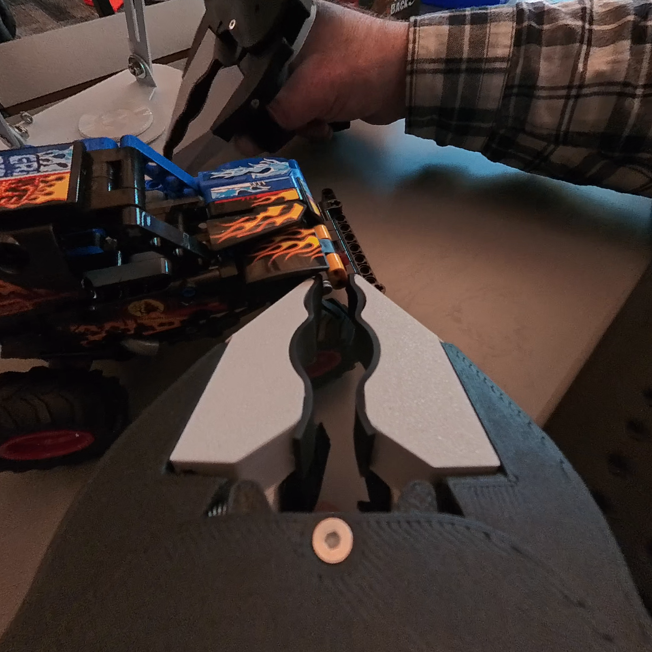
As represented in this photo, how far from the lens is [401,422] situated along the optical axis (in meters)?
0.072

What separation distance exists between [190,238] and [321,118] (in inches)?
7.14

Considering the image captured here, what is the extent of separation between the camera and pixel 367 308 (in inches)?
4.31

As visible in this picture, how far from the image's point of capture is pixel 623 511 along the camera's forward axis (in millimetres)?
134

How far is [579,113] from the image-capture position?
0.194 meters

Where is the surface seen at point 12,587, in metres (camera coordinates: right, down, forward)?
(-0.128, 0.106, 0.143)

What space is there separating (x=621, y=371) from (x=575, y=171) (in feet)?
0.489

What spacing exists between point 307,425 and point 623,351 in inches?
7.74

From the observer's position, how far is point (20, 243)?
0.095 m

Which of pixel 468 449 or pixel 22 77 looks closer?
pixel 468 449

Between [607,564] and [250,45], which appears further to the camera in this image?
[250,45]

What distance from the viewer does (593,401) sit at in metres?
0.163

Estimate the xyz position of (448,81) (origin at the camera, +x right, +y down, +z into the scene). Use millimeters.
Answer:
(82, -164, 208)

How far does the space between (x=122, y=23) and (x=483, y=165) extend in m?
0.501

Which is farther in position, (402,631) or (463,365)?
(463,365)

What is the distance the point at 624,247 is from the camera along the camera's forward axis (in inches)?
9.07

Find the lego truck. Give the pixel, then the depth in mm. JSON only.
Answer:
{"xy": [114, 245], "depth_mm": 111}

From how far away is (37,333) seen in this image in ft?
0.407
